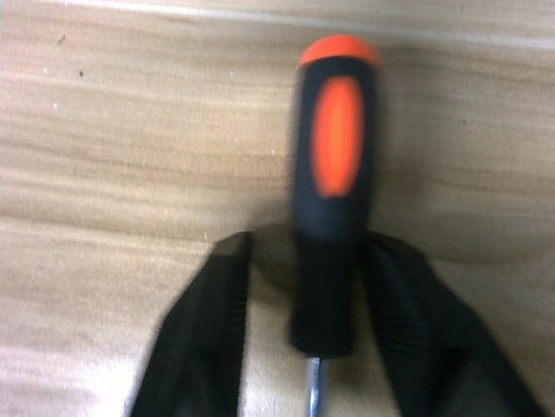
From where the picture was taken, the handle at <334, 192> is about 8.4 centimetres away.
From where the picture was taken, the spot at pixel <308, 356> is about 9.0 centimetres away.
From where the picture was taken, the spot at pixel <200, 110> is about 11.2 centimetres away.
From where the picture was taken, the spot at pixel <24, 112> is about 11.7 centimetres away.
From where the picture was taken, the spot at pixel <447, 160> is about 10.4 centimetres away.
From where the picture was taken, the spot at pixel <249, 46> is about 11.4 centimetres away.
